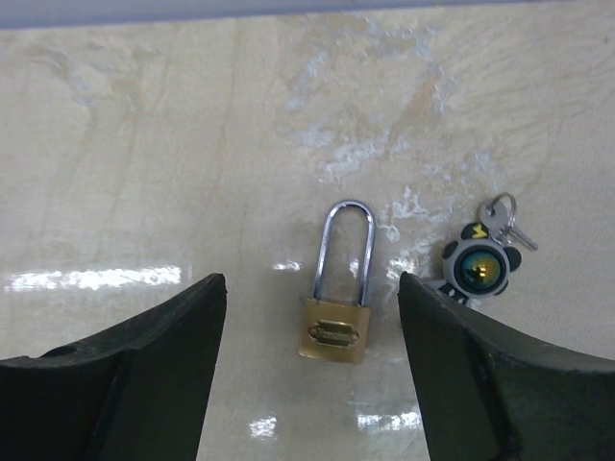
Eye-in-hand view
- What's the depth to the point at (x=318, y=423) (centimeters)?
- Roughly 17.8 centimeters.
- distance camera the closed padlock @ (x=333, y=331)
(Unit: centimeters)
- Roughly 17.2 centimeters.
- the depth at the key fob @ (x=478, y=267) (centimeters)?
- Roughly 16.1 centimeters.
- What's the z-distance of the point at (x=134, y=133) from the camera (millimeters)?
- Roughly 184 millimeters.
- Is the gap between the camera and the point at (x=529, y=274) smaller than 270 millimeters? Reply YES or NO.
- YES.
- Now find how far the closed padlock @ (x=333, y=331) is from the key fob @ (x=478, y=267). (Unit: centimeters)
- Roughly 6.9 centimeters.
